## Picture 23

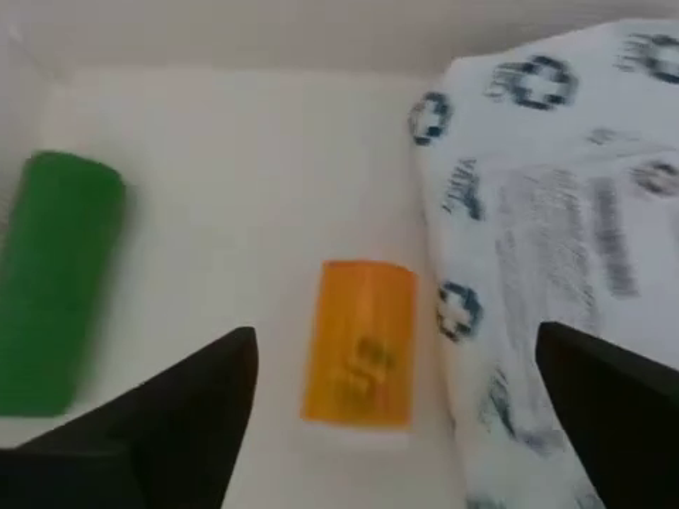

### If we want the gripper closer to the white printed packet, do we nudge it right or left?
Right

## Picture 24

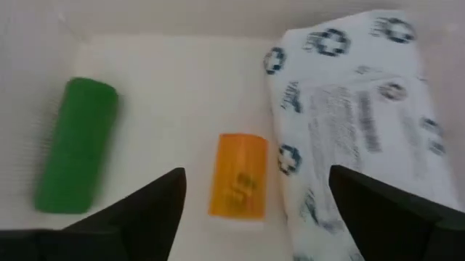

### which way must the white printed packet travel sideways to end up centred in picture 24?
Left

